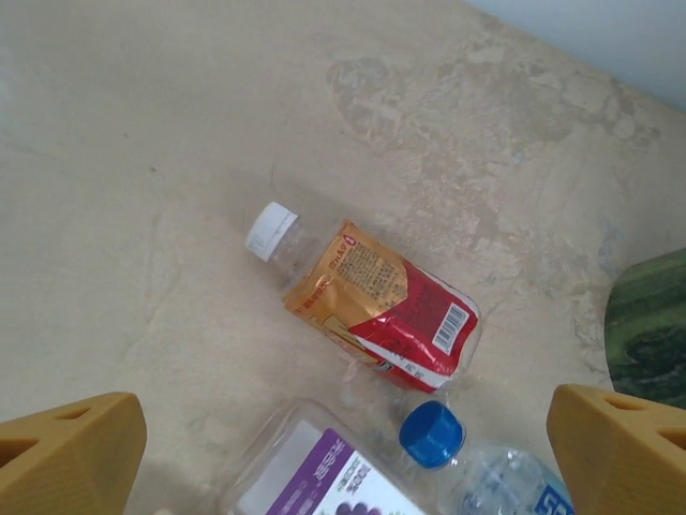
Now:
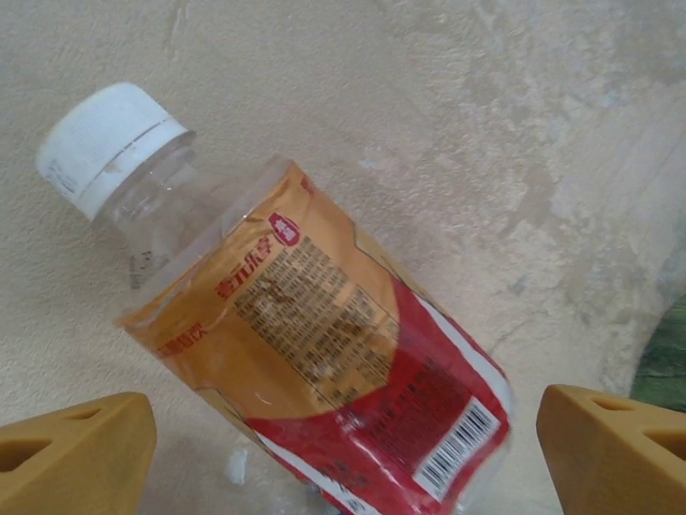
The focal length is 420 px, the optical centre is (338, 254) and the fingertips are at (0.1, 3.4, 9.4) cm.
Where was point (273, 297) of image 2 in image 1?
[351, 266]
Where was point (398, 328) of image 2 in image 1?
[406, 273]
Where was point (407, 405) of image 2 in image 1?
[420, 307]
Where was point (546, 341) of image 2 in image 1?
[522, 311]
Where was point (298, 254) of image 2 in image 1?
[357, 248]
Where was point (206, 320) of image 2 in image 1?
[327, 279]
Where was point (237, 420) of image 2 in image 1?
[344, 331]
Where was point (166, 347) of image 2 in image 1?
[309, 300]
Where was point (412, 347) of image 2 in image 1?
[415, 281]
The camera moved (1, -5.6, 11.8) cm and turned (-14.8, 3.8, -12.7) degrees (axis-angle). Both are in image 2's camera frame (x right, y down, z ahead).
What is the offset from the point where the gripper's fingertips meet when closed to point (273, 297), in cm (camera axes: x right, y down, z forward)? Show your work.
Same point in image 1: (351, 266)
Lens distortion: small
Corrected for the turn = (351, 266) rotated by (14.8, -3.8, 12.7) degrees = (332, 156)
Parallax in y = 156 − 297 = -141 px
Pixels from centre = 156 − 254 = -98 px
Depth = (focal length × move down − pixels from centre × move ahead) / parallax = (420 × (-5.6) − (-98) × 11.8) / (-141) = (-2352 − (-1156.4)) / (-141) = -1195.6 / (-141) = 8.5 cm
Right of the camera = (x − centre x) × depth / focal length = (273 − 338) × 8.5 / 420 = -1.3 cm
Down from the camera = (y − centre y) × depth / focal length = (297 − 254) × 8.5 / 420 = 0.9 cm
From the fingertips = (right, down, depth) − fingertips = (-1.3, 0.9, 8.5) − (0.1, 3.4, 9.4) = (-1.4, -2.5, -0.9) cm
Would closing now pinch that exact spot? no
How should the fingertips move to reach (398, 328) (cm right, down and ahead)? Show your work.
Same point in image 1: (406, 273)
Lens distortion: small
Corrected for the turn = (406, 273) rotated by (14.8, -3.8, 12.7) degrees = (385, 176)
Parallax in y = 176 − 328 = -152 px
Pixels from centre = 176 − 254 = -78 px
Depth = (focal length × move down − pixels from centre × move ahead) / parallax = (420 × (-5.6) − (-78) × 11.8) / (-152) = (-2352 − (-920.4)) / (-152) = -1431.6 / (-152) = 9.4 cm
Right of the camera = (x − centre x) × depth / focal length = (398 − 338) × 9.4 / 420 = 1.3 cm
Down from the camera = (y − centre y) × depth / focal length = (328 − 254) × 9.4 / 420 = 1.7 cm
From the fingertips = (right, down, depth) − fingertips = (1.3, 1.7, 9.4) − (0.1, 3.4, 9.4) = (1.2, -1.7, 0.0) cm
Would closing now pinch that exact spot? maybe
